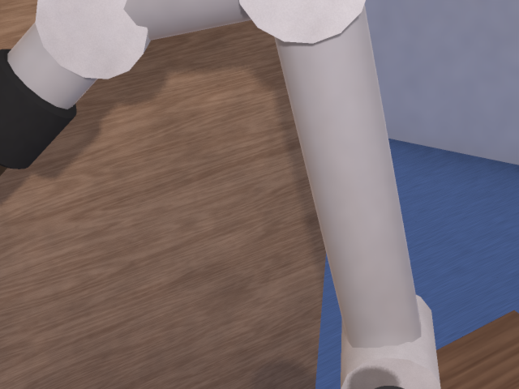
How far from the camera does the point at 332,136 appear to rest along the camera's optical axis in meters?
0.479

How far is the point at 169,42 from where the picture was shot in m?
0.822

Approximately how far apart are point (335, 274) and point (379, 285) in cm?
3.1

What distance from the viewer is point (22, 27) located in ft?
2.384

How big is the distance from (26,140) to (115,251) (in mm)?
384

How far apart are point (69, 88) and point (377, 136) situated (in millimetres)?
206

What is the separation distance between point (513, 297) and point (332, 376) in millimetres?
569

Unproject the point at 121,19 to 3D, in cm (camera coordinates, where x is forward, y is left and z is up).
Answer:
(49.8, 8.6, 10.9)

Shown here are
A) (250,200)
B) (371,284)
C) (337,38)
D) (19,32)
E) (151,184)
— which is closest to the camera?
(337,38)

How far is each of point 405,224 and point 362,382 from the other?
182.5 centimetres

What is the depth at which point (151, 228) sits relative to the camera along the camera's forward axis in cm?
92.4

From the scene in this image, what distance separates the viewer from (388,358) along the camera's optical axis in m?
0.555

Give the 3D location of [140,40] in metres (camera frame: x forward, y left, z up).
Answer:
(0.505, 0.075, 0.096)

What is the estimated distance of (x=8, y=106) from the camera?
1.723 ft

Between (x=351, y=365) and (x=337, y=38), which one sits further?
(x=351, y=365)

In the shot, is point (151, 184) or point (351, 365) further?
point (151, 184)

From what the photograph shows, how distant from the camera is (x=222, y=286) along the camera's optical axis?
103.8cm

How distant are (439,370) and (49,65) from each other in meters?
0.456

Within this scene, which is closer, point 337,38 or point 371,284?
point 337,38

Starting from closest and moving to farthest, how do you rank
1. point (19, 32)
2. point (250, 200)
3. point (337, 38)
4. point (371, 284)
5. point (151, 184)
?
1. point (337, 38)
2. point (371, 284)
3. point (19, 32)
4. point (151, 184)
5. point (250, 200)

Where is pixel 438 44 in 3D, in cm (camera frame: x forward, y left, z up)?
(256.1, -56.9, 47.8)

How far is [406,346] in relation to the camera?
0.564 meters

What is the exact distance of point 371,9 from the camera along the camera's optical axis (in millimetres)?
2589
